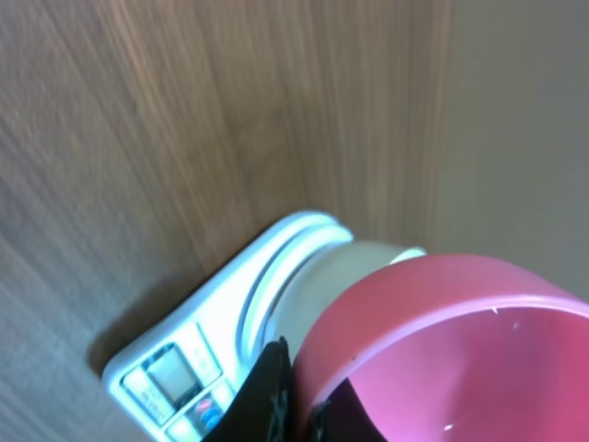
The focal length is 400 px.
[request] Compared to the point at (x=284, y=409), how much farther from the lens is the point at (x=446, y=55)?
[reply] 15.5 inches
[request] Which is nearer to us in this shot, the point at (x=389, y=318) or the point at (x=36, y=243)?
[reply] the point at (x=389, y=318)
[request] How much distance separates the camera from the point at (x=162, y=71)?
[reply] 8.2 inches
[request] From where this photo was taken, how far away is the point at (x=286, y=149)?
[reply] 12.0 inches
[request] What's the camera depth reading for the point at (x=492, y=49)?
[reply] 17.1 inches
